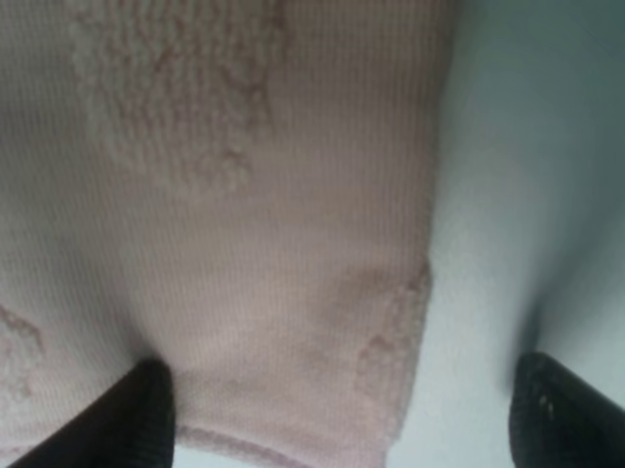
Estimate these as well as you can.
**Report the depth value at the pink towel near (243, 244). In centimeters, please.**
About 10.1 cm from the camera.

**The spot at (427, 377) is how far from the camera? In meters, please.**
It's roughly 0.117 m from the lens.

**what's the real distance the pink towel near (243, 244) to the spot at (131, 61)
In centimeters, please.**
It comes to 3.4 cm.

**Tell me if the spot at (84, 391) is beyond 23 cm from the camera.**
no

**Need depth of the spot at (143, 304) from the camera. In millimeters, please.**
Close to 107 mm.

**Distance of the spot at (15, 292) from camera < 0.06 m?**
no

